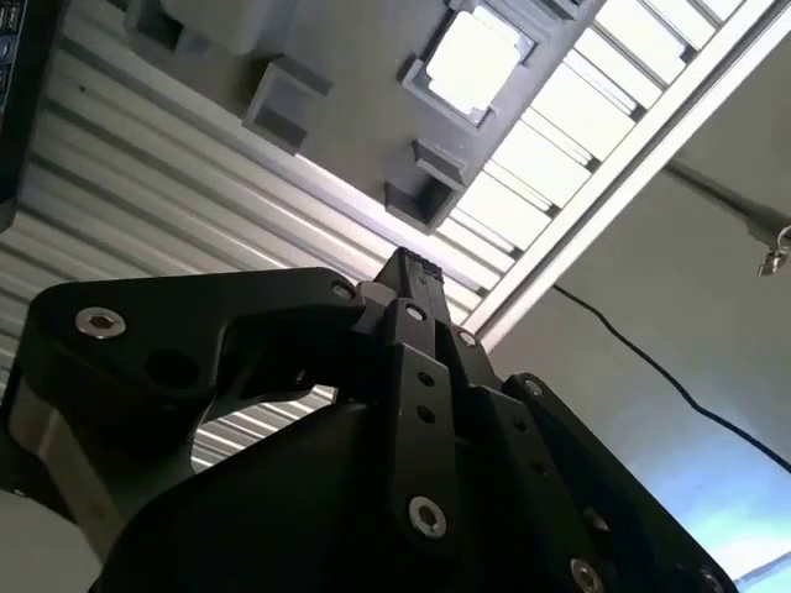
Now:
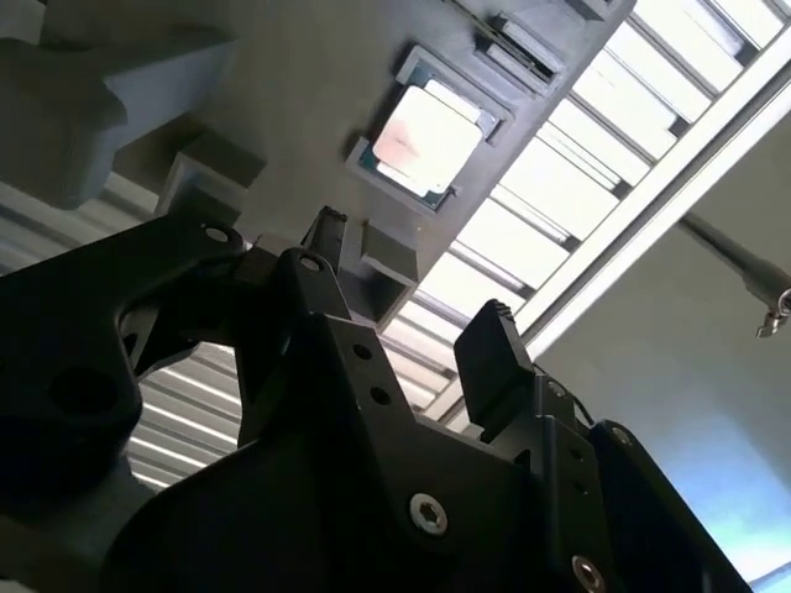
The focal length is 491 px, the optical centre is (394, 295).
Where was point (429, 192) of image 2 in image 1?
[473, 108]
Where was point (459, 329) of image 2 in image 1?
[491, 247]
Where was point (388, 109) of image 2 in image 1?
[440, 33]
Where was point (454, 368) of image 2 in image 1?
[486, 286]
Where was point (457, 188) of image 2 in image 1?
[496, 108]
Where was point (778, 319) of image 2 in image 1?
[777, 257]
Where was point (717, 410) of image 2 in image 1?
[721, 393]
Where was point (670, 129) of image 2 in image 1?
[681, 56]
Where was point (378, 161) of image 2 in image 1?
[431, 80]
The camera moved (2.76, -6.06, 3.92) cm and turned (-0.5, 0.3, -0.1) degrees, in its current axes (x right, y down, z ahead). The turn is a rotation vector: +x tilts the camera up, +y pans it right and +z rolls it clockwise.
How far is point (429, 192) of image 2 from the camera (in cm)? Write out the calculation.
In image 1: (473, 108)
Lens distortion: small
Without the rotation = (473, 108) rotated by (0.5, -0.3, 0.1) degrees = (471, 103)
Shift in y = 103 - 192 = -89 px
Pixels from centre = 103 - 295 = -192 px
Depth = (focal length * move down - pixels from centre * move ahead) / shift = (491 * (-6.06) - (-192) * 3.92) / (-89) = (-2975.46 - (-752.64)) / (-89) = -2222.82 / (-89) = 25.0 cm
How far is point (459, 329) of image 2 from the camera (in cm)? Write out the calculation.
In image 1: (491, 247)
Lens distortion: small
Without the rotation = (491, 247) rotated by (0.5, -0.3, 0.1) degrees = (489, 243)
Shift in y = 243 - 329 = -86 px
Pixels from centre = 243 - 295 = -52 px
Depth = (focal length * move down - pixels from centre * move ahead) / shift = (491 * (-6.06) - (-52) * 3.92) / (-86) = (-2975.46 - (-203.84)) / (-86) = -2771.62 / (-86) = 32.2 cm
